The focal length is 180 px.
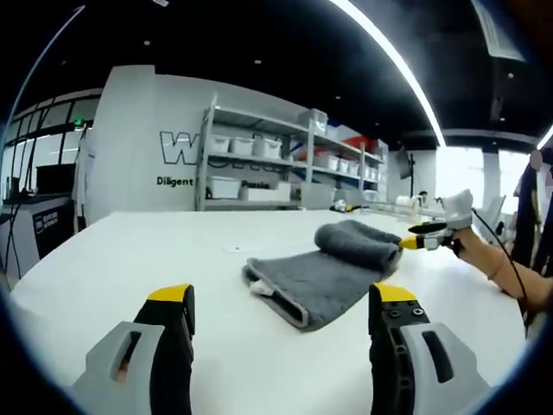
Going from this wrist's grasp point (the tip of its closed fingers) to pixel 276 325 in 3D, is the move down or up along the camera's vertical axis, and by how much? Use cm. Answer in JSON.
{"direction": "down", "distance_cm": 7.7}

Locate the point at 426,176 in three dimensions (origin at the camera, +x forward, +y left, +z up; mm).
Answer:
(4588, -4829, 993)

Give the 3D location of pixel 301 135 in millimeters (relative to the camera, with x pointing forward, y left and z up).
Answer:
(2933, -352, 1210)

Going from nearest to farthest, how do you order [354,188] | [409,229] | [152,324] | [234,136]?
[152,324] → [409,229] → [234,136] → [354,188]

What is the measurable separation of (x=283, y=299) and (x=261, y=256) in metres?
0.172

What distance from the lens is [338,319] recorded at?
0.178 m

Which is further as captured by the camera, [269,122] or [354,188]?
[354,188]

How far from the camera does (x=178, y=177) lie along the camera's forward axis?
2.227m

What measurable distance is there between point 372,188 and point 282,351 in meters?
5.219

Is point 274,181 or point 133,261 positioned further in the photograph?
point 274,181

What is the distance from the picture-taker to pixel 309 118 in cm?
257.4

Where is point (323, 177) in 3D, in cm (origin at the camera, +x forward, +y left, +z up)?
(376.3, -91.0, 61.5)

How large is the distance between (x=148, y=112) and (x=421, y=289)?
294.1cm

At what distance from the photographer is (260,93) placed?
2.787 metres

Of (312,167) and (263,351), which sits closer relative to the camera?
(263,351)

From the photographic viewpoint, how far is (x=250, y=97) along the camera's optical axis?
2684 mm

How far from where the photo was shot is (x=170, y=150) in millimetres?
2102

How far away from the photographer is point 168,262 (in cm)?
28.2

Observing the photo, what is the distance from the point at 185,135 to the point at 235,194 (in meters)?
1.142

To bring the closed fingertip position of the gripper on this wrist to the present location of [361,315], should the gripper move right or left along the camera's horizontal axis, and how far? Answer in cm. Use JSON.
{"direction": "right", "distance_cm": 10.3}

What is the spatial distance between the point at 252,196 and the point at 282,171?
964 millimetres

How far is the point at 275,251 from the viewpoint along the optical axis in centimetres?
41.7

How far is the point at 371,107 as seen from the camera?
307.6cm

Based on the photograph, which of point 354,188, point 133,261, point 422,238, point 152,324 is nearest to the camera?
point 152,324

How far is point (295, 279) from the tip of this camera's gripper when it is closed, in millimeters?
151

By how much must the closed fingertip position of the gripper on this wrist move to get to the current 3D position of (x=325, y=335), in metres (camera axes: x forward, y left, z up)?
(0.027, -0.049, -0.083)

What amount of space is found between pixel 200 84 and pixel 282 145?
1.768m
